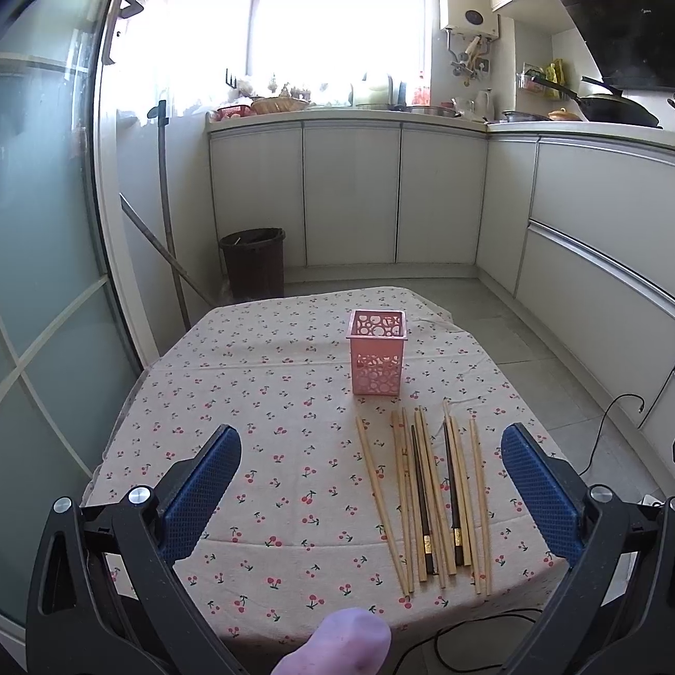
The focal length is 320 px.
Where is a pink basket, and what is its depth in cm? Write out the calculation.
Pixel: (380, 368)
Edge pixels: (375, 394), (377, 310)
Apparent size = √((377 − 375)² + (394 − 310)²) = 84 px
Physical size ≈ 12.1 cm
Distance from the camera = focal length × physical size ÷ apparent size = 320 × 12.1 ÷ 84 = 46.1 cm
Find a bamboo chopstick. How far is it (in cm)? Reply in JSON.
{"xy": [360, 425], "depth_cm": 40.3}
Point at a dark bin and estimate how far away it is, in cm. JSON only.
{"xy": [253, 254], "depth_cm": 103.9}
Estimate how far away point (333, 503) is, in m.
0.307
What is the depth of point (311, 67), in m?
1.325
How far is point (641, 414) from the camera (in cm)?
57.0
